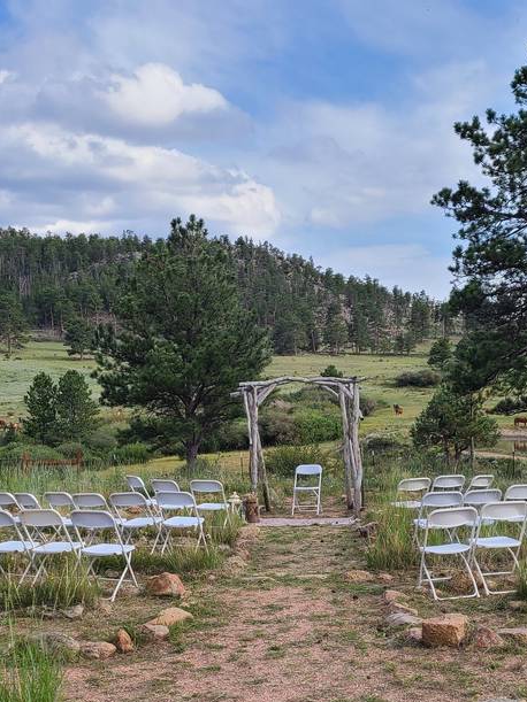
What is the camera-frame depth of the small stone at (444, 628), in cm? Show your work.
Opposite edges: (420, 630), (468, 630)
True size parallel to the image plane ≈ 33.2 cm
Apparent size = 468 - 420 = 48 px
Focal length ≈ 740 px
Depth = focal length * true size / apparent size = 740 * 33.2 / 48 = 511.8 cm
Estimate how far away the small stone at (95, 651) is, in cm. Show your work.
Opposite edges: (78, 650), (117, 650)
True size parallel to the image plane ≈ 27.3 cm
Apparent size = 117 - 78 = 39 px
Depth = focal length * true size / apparent size = 740 * 27.3 / 39 = 518.0 cm
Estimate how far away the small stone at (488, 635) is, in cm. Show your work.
Opposite edges: (469, 641), (504, 641)
True size parallel to the image plane ≈ 24.0 cm
Apparent size = 504 - 469 = 35 px
Depth = focal length * true size / apparent size = 740 * 24.0 / 35 = 507.4 cm
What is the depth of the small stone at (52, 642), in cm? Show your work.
Opposite edges: (31, 636), (80, 647)
True size parallel to the image plane ≈ 35.0 cm
Apparent size = sqrt((80 - 31)^2 + (647 - 636)^2) = 50 px
Depth = focal length * true size / apparent size = 740 * 35.0 / 50 = 518.0 cm
